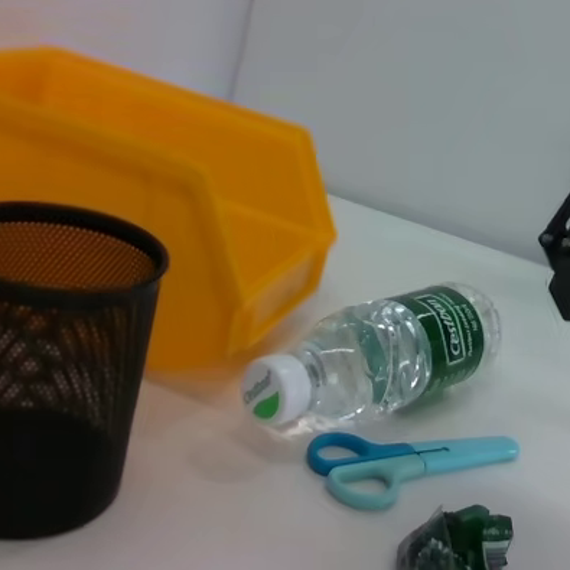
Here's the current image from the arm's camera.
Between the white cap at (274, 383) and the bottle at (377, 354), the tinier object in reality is the white cap.
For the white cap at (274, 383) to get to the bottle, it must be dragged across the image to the right.
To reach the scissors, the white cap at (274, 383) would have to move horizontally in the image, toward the right.
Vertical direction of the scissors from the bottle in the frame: down
